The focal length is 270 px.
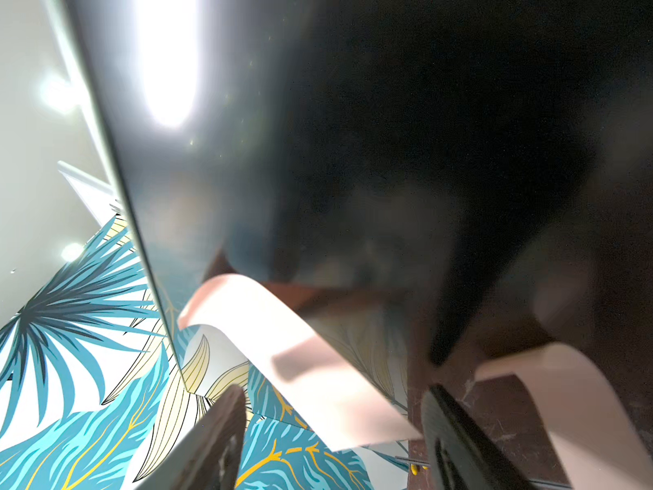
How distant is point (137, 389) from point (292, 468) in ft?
1.261

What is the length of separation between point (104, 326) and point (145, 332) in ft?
0.274

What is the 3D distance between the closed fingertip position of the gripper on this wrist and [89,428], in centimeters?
71.9

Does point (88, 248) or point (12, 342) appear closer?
point (12, 342)

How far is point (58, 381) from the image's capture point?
0.571 metres

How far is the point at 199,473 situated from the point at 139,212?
0.058m

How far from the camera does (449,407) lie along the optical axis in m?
0.080

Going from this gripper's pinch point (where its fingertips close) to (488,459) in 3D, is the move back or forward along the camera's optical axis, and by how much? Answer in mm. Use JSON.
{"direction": "back", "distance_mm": 33}

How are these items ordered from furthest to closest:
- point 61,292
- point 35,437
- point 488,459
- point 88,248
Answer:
point 88,248 → point 61,292 → point 35,437 → point 488,459

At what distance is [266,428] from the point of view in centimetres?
66.0

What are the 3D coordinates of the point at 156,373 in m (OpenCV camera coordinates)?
(-0.381, 0.270, 0.632)

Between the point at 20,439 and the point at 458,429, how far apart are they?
79.9cm

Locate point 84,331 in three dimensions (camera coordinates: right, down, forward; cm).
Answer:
(-53.2, 17.7, 62.0)

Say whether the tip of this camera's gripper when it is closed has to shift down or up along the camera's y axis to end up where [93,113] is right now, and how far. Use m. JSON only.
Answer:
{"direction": "up", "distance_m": 0.070}

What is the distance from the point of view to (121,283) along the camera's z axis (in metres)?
0.685

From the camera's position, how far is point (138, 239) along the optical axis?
7.0 centimetres

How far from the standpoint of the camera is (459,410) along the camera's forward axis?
0.257 ft

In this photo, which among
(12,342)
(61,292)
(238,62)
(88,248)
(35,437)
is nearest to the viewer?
(238,62)

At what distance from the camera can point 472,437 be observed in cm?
6.9

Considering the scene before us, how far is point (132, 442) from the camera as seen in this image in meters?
0.571

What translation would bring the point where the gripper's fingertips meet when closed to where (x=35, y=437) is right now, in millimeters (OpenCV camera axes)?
(-543, 284, 433)

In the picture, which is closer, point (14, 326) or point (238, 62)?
point (238, 62)

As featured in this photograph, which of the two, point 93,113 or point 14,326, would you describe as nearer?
point 93,113

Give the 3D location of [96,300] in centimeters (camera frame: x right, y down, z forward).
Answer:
(-53.3, 12.0, 65.2)

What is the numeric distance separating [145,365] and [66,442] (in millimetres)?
161

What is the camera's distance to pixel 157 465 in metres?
0.569

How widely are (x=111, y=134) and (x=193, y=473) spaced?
0.068 metres
